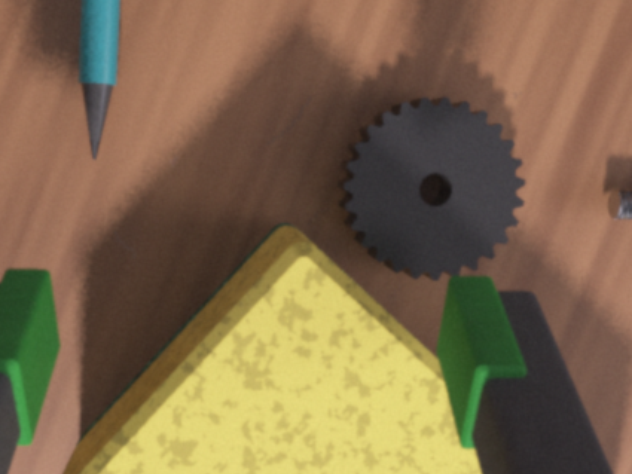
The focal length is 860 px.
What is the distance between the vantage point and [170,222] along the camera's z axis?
0.17 metres

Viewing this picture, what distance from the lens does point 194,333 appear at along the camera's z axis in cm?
14.8

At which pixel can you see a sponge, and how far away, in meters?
(280, 446), 0.135 meters

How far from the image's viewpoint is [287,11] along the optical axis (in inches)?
6.57

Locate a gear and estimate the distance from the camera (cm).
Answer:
(458, 201), 16.5 cm

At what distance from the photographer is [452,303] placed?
122 millimetres

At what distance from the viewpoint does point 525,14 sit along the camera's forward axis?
172 millimetres

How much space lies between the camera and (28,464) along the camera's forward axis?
170 mm
